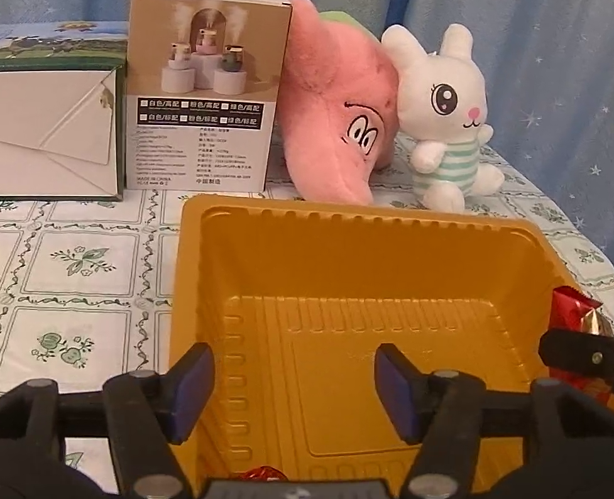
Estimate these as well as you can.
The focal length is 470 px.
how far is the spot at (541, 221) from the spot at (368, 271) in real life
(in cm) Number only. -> 29.3
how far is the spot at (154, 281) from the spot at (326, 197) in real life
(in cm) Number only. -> 16.2
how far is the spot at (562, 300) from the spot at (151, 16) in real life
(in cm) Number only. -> 34.6
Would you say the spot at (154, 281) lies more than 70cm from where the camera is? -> no
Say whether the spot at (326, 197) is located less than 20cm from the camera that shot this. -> no
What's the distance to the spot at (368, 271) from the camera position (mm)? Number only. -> 331
